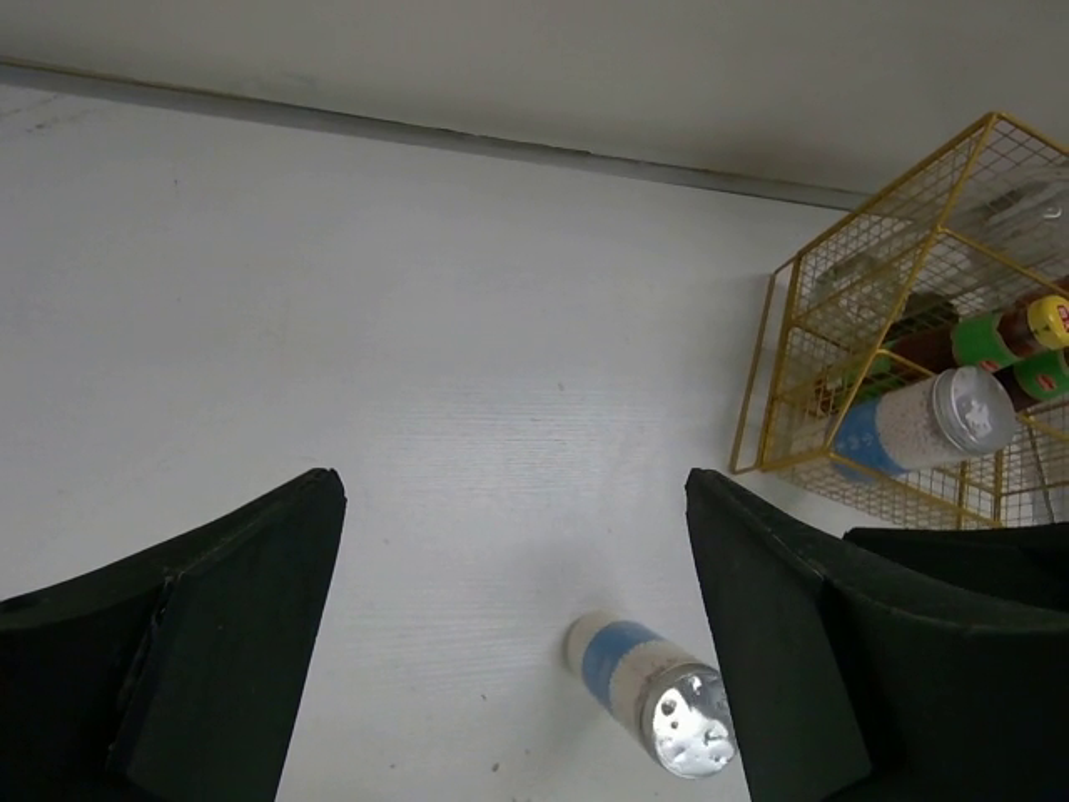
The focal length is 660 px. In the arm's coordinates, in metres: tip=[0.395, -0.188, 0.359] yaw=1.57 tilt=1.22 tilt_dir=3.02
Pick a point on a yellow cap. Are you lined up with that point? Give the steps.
Yellow cap: pixel (1041, 309)
Going straight down, the gripper lands at: (387, 577)
Error right in the image: about 0.372 m
Error up in the image: about 0.151 m
Image right, in the arm's axes = (cos(yaw), sin(yaw)) = (cos(1.57), sin(1.57)) = (0.001, 1.000)
Image up, in the arm's axes = (-sin(yaw), cos(yaw)) = (-1.000, 0.001)
Move = error right * image right + error up * image up = 0.372 * (0.001, 1.000) + 0.151 * (-1.000, 0.001) = (-0.151, 0.372) m
New position = tip + move = (0.395, -0.188) + (-0.151, 0.372) = (0.244, 0.184) m
Length of the move = sqrt((-0.151)^2 + 0.372^2) = 0.401 m
Lined up (within 0.02 m)? 0.401 >= 0.02, so no
